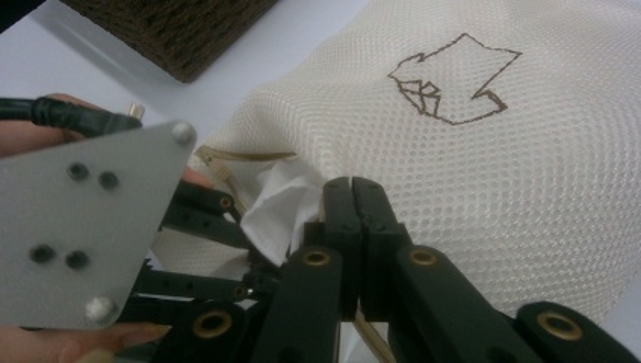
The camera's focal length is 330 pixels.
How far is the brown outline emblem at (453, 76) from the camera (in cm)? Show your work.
True size: about 6.0 cm
Endpoints: (402, 59), (495, 91)
Apparent size = sqrt((495 - 402)^2 + (91 - 59)^2) = 98 px
Distance from the camera = focal length * true size / apparent size = 330 * 6.0 / 98 = 20.2 cm
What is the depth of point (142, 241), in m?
0.088
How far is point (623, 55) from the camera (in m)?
0.184
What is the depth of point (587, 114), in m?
0.154
